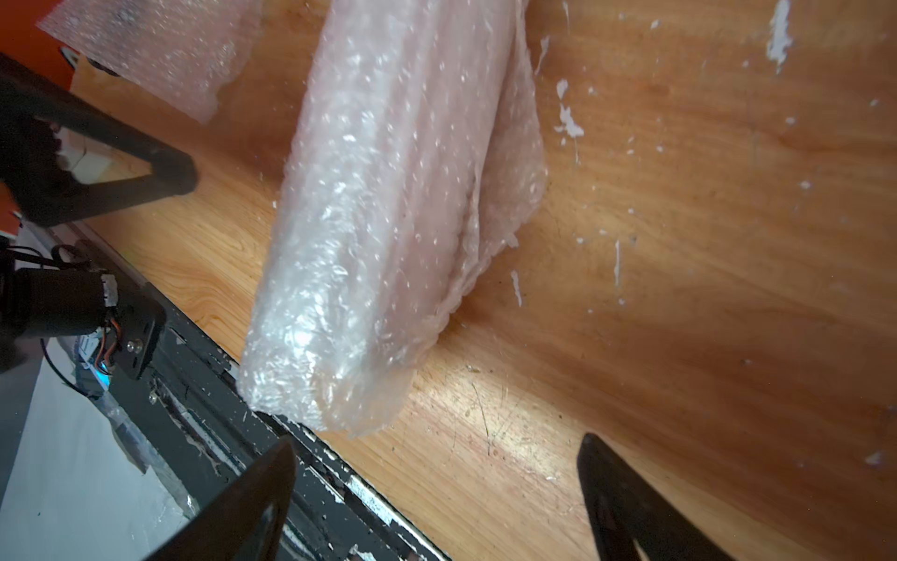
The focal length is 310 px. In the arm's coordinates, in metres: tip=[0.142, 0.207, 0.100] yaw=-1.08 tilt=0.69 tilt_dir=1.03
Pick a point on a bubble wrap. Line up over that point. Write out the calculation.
Bubble wrap: pixel (412, 190)
Going straight down, the gripper lands at: (502, 390)
Offset right in the image: about -0.017 m
Offset up in the image: about 0.083 m
Image right, in the arm's axes = (cos(yaw), sin(yaw)) = (cos(-1.08), sin(-1.08)) = (0.471, -0.882)
Image up, in the arm's axes = (-sin(yaw), cos(yaw)) = (0.882, 0.471)
Move = offset right * image right + offset up * image up = -0.017 * (0.471, -0.882) + 0.083 * (0.882, 0.471) = (0.065, 0.054) m
Target = tip + move = (0.142, 0.207) + (0.065, 0.054) = (0.207, 0.261) m
Distance to move = sqrt(0.065^2 + 0.054^2) = 0.085 m
Lined up to begin with (within 0.02 m)? 0.085 >= 0.02, so no
